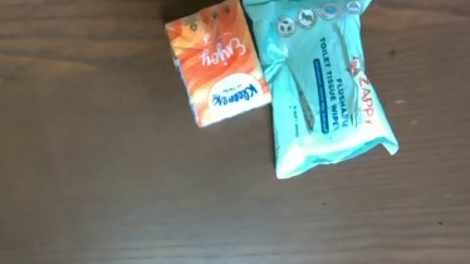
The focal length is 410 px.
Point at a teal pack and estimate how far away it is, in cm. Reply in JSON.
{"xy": [326, 77], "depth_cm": 25.7}
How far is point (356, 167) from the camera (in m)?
0.298
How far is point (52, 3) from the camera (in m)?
0.309
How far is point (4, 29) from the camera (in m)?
0.311
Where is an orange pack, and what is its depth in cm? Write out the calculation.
Location: (214, 63)
Endpoints: (199, 10), (236, 114)
Size in the image = sqrt((236 - 199)^2 + (114 - 10)^2) = 110 px
Actual size ≈ 7.4 cm
Distance = focal length * actual size / size in the image = 410 * 7.4 / 110 = 27.6 cm
